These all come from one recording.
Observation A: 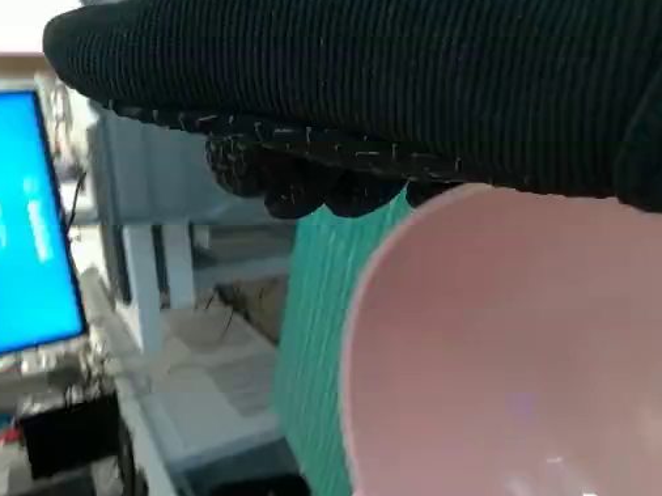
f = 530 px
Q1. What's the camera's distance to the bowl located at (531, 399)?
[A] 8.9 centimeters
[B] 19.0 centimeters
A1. [B]

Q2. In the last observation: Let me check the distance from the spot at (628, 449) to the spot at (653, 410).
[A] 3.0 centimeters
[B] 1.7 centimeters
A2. [B]

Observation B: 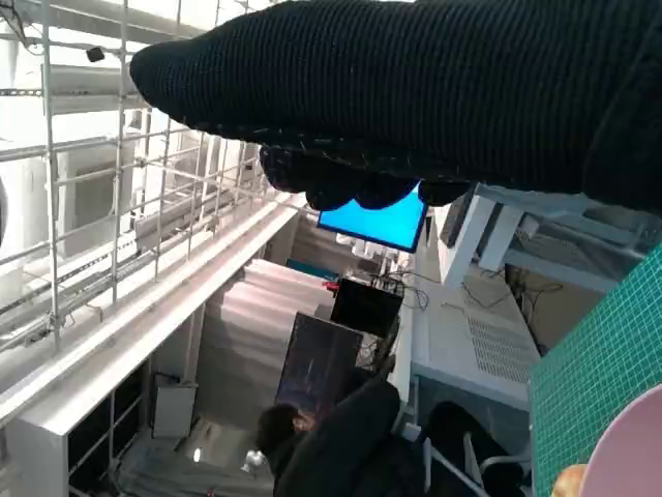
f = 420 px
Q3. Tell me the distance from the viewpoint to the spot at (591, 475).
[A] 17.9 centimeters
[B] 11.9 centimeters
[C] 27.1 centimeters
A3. [C]

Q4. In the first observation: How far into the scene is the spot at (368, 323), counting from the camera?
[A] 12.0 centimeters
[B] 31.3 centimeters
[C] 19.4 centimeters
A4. [C]

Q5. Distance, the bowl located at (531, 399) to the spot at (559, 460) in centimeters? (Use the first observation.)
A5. 2.3 centimeters.

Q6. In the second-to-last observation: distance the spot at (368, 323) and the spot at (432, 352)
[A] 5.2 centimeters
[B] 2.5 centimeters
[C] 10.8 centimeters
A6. [B]

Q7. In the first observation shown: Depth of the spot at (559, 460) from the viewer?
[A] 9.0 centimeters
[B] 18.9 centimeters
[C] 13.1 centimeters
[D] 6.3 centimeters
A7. [B]

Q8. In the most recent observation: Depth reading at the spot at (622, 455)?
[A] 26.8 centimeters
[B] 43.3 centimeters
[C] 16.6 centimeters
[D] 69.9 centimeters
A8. [A]

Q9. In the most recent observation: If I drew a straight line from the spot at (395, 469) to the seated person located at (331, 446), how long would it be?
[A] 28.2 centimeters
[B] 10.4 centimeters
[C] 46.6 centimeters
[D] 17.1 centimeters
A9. [D]

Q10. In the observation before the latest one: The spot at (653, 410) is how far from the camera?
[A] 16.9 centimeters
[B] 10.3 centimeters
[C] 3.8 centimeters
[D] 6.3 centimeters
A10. [A]

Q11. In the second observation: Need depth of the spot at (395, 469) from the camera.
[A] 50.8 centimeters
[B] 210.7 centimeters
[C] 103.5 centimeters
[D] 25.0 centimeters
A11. [C]

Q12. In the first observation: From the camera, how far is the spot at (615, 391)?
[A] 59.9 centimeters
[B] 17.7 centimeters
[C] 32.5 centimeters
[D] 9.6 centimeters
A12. [B]

